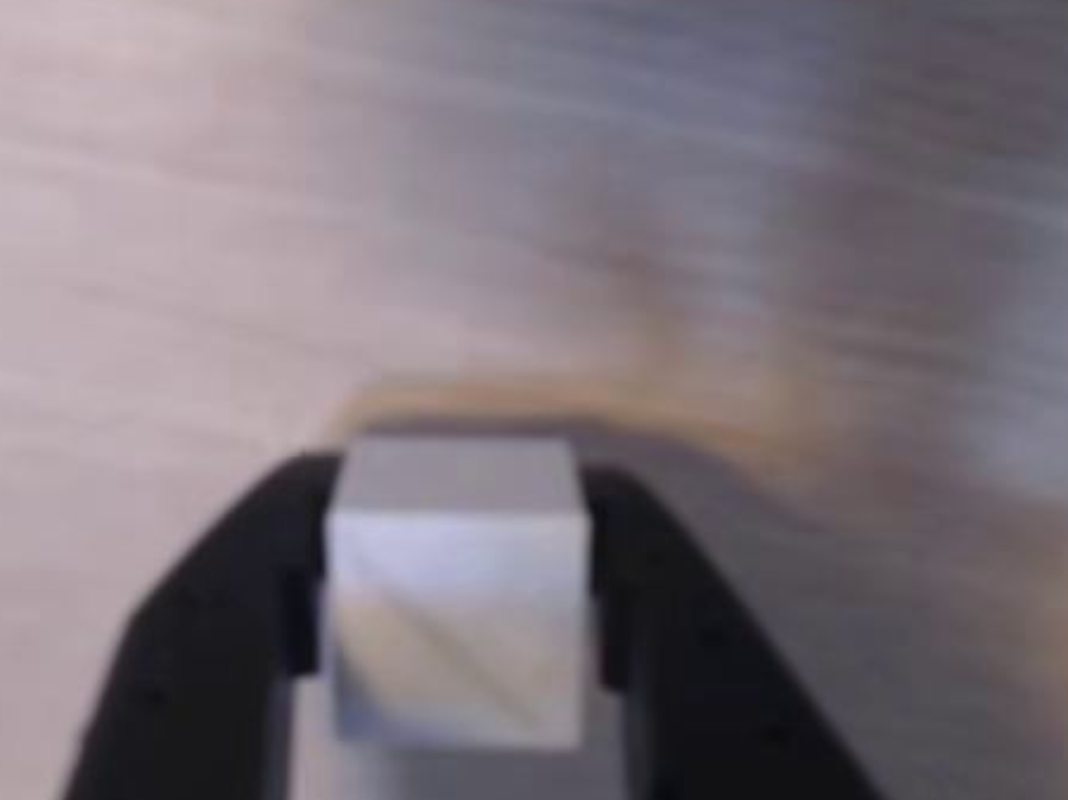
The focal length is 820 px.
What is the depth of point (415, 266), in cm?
13.8
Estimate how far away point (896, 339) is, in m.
0.137
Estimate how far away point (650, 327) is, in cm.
13.8
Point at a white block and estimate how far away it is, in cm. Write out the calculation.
Location: (453, 536)
Opposite edges: (329, 590), (587, 594)
Span in the image = √((587 − 329)² + (594 − 590)²) = 258 px
True span ≈ 3.4 cm
Depth = focal length × true span ÷ span in the image = 820 × 3.4 ÷ 258 = 10.8 cm
